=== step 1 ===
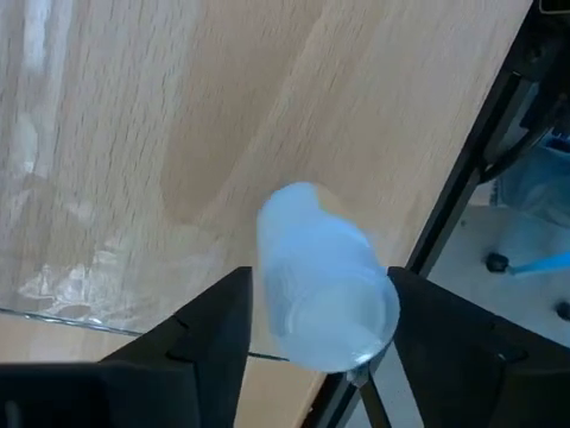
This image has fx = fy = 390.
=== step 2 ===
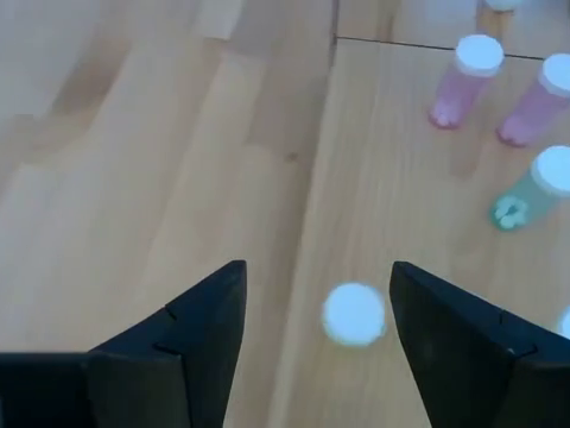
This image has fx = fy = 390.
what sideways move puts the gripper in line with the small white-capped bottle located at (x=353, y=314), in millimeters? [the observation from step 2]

20 to the right

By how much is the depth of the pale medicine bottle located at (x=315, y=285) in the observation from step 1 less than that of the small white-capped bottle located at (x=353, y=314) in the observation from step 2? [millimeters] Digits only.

76

